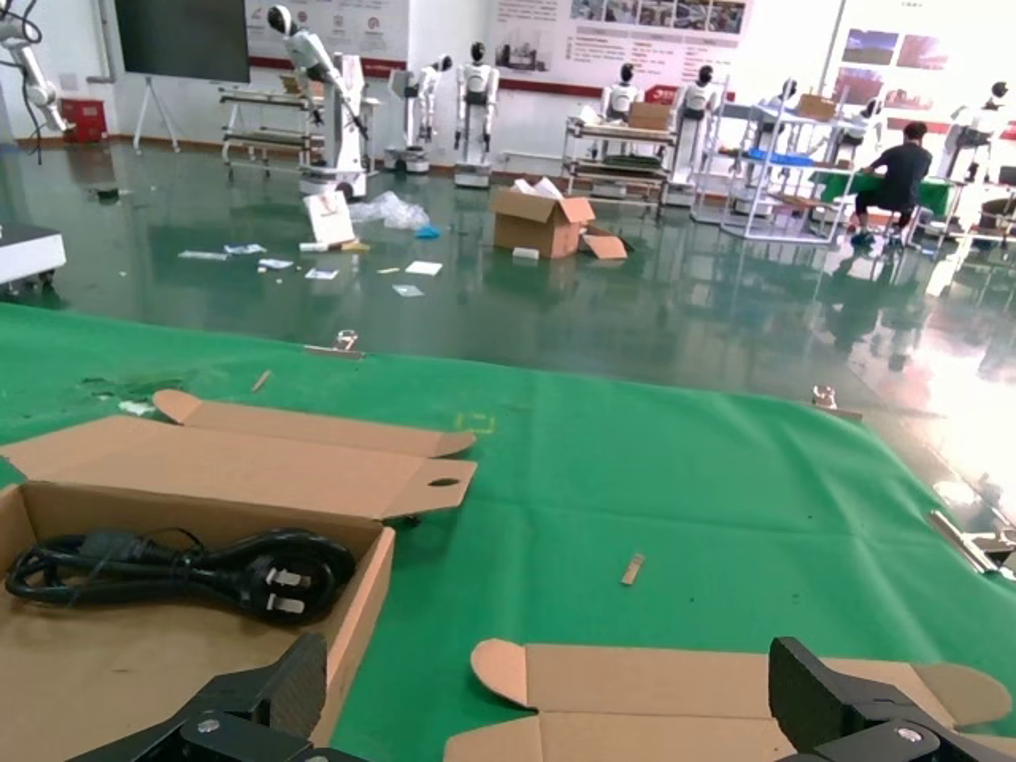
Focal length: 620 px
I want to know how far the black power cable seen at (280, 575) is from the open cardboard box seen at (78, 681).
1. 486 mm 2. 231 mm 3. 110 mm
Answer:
3.
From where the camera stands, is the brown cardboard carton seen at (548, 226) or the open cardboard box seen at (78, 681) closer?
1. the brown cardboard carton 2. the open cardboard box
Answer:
2.
